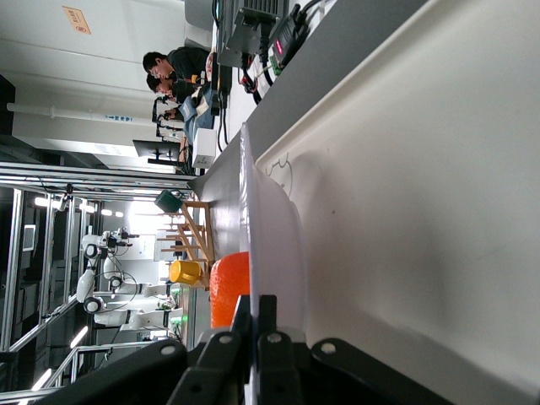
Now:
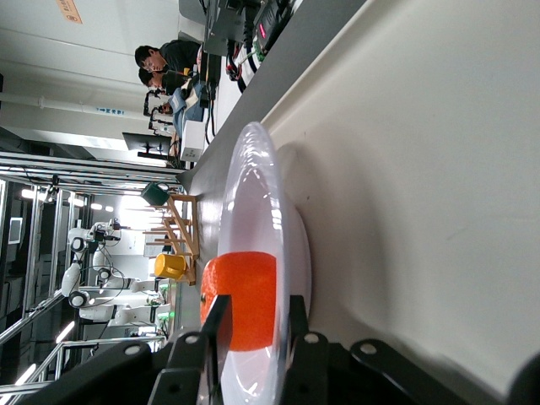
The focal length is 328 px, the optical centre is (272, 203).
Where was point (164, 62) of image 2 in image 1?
[171, 69]
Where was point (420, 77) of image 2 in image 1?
[445, 107]
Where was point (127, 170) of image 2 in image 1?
[139, 178]
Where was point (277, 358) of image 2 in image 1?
hidden
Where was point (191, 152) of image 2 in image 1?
[203, 159]
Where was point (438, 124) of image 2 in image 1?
[464, 152]
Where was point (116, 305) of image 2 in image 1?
[129, 310]
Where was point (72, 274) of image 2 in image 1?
[87, 280]
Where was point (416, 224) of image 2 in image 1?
[445, 242]
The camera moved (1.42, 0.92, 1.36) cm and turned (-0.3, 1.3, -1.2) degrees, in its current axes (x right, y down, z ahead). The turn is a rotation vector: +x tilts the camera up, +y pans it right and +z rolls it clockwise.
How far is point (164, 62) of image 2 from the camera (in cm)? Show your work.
In image 1: (171, 69)
Lens distortion: small
Corrected for the turn = (171, 69) rotated by (0.3, -1.3, 1.2) degrees = (165, 64)
Shift in y = 64 - 62 = 2 px, too small to triangulate
Estimated depth ≈ 315.4 cm
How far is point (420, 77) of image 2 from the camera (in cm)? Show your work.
In image 1: (445, 107)
Lens distortion: small
Corrected for the turn = (445, 107) rotated by (0.3, -1.3, 1.2) degrees = (438, 110)
Shift in y = 110 - 77 = 33 px
Pixels from centre = 110 - 203 = -93 px
Depth = (focal length × move down - pixels from centre × move ahead) / shift = (328 × 0.92 - (-93) × 1.36) / 33 = (301.76 - (-126.48)) / 33 = 428.24 / 33 = 13.0 cm
